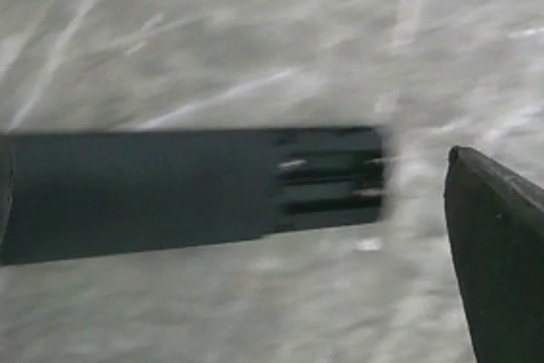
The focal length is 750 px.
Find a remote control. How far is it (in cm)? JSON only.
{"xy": [186, 192], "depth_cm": 24.2}
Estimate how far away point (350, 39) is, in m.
0.288
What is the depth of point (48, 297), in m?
0.231
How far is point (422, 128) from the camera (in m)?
0.310
